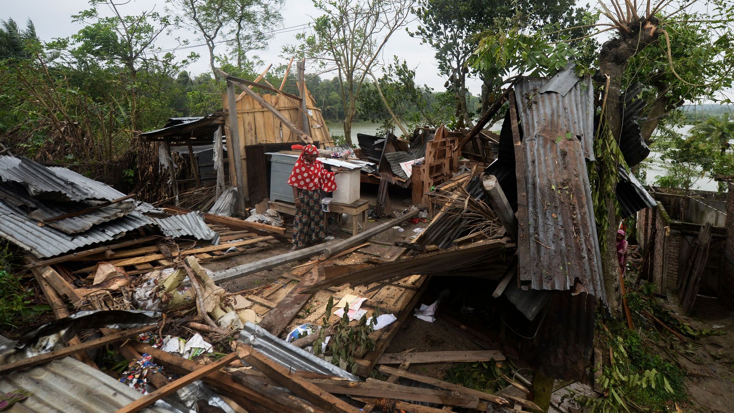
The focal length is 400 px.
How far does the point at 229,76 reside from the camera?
9.09 meters

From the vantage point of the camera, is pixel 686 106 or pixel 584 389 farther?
pixel 686 106

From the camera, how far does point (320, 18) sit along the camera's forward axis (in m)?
15.6

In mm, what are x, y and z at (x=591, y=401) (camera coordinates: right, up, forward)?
(2365, -2051, 4168)

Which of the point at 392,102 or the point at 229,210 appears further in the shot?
the point at 392,102

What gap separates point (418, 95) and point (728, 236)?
35.6 feet

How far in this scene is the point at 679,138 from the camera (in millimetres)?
12438

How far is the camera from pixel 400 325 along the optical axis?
479 centimetres

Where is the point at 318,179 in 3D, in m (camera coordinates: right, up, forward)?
(-0.92, 0.50, 7.49)

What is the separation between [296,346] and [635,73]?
18.3 ft

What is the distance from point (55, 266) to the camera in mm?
5527

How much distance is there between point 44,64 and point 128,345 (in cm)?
943

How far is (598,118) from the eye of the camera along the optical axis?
5.16 meters

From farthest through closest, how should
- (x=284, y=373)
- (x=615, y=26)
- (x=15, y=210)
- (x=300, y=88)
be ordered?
(x=300, y=88)
(x=15, y=210)
(x=615, y=26)
(x=284, y=373)

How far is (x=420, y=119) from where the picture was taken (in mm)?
16812

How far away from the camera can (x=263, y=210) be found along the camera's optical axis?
945 cm

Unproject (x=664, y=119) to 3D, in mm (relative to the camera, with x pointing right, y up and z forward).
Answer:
(6835, 2004, 9078)

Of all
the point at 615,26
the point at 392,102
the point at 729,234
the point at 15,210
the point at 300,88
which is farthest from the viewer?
the point at 392,102

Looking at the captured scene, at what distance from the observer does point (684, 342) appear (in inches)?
258

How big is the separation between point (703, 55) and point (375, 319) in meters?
5.01

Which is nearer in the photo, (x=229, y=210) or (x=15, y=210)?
(x=15, y=210)

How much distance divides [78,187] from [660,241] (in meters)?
11.9

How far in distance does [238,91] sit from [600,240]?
1221 centimetres
